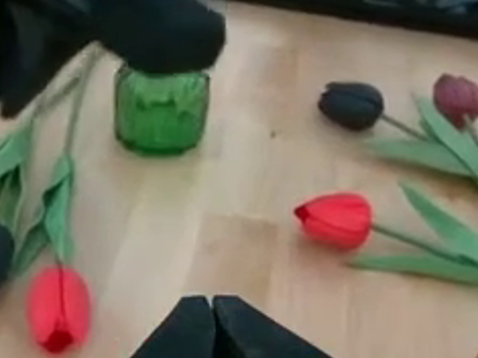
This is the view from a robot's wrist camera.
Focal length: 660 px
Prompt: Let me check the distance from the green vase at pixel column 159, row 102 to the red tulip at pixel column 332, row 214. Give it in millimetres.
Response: 136

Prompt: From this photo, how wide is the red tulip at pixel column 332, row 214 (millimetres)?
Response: 43

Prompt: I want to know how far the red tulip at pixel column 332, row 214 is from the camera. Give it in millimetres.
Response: 402

